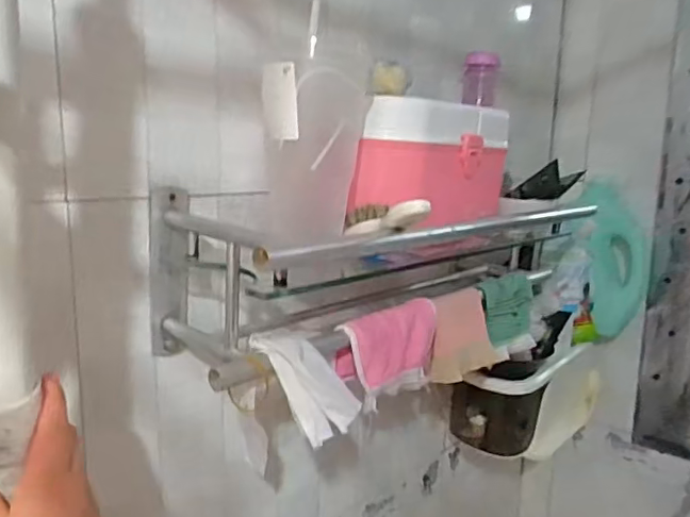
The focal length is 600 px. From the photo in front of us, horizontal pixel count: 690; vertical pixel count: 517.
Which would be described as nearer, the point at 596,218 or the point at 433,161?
the point at 433,161

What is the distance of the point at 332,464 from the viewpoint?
787 millimetres

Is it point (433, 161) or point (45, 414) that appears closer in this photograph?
point (45, 414)

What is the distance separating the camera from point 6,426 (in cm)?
33.2

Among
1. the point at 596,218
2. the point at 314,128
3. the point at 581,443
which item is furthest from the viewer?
the point at 581,443

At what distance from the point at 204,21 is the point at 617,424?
0.983 meters

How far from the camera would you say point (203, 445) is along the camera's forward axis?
25.02 inches

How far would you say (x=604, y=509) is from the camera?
1092 millimetres

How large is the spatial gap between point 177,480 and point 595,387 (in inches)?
30.16

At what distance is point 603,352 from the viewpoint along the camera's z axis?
104.9cm

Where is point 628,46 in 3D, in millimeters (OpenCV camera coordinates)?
(476, -356, 1024)

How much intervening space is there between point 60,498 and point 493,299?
0.546 meters

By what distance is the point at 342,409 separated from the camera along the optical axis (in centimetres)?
48.2

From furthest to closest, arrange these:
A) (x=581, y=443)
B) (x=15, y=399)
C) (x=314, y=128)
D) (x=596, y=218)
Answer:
1. (x=581, y=443)
2. (x=596, y=218)
3. (x=314, y=128)
4. (x=15, y=399)

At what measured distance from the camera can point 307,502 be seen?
76.5cm

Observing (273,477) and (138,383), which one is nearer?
(138,383)

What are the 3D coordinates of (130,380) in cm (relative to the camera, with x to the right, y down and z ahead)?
(-19.9, 11.3, 55.6)

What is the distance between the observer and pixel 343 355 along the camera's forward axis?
1.941 feet

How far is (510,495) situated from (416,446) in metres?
0.417

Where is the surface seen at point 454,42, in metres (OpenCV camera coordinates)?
(0.154, -0.305, 0.858)

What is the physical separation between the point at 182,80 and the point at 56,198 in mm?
165

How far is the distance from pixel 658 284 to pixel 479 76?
1.668 feet

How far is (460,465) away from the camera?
1048mm
